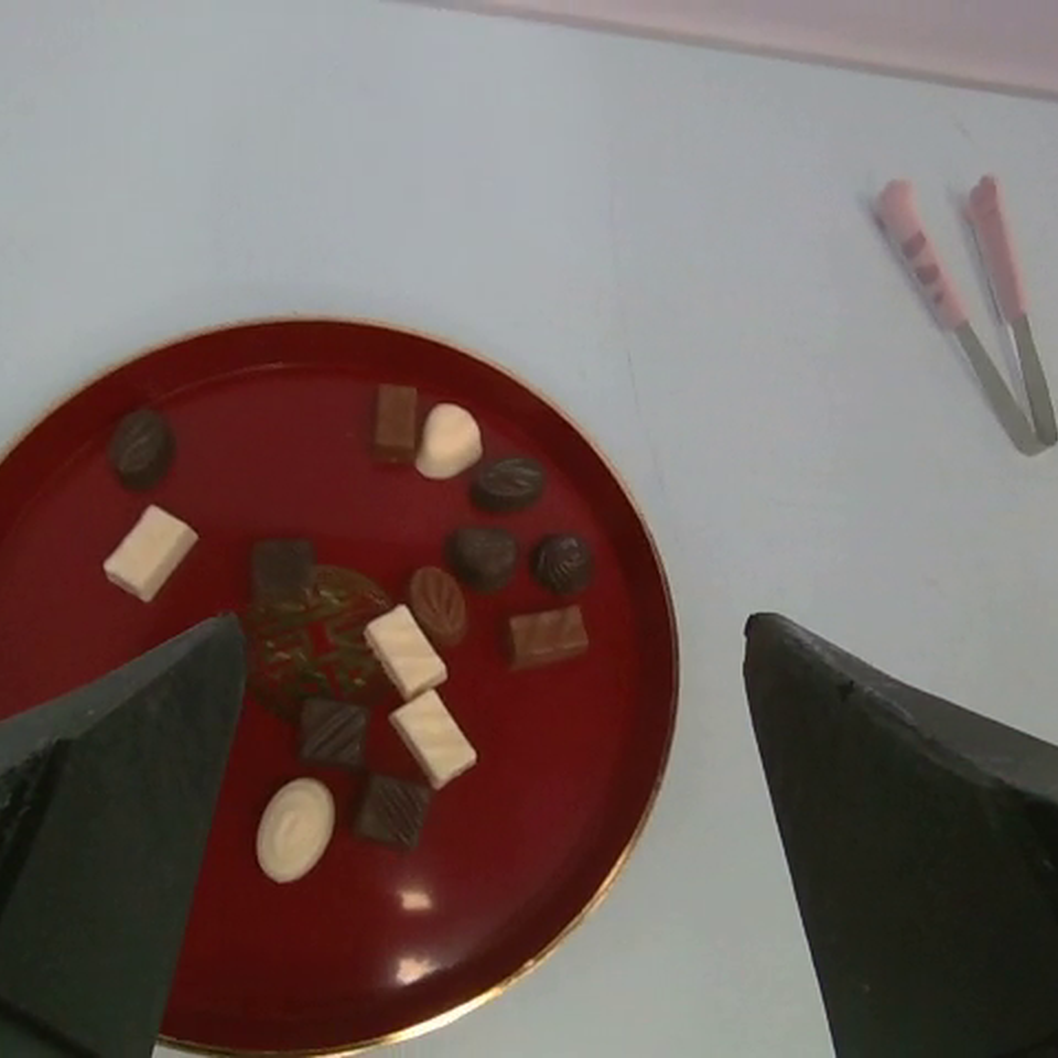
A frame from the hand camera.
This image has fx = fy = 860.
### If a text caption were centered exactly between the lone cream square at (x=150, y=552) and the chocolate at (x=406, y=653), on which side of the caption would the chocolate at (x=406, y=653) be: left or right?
right

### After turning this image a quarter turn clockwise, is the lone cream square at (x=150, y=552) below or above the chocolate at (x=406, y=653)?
above

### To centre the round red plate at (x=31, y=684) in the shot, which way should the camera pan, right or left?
left

